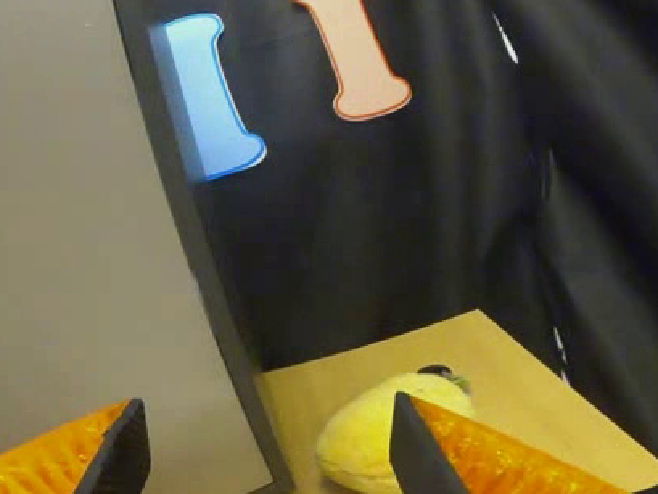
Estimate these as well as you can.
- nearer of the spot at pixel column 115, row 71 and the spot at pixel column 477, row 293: The spot at pixel column 115, row 71
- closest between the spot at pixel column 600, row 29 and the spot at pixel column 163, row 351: The spot at pixel column 163, row 351
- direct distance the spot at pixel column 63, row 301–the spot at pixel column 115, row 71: 16 cm
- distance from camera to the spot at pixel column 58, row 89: 25 cm
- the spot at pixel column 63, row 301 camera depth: 29 cm
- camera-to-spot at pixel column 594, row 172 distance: 77 cm
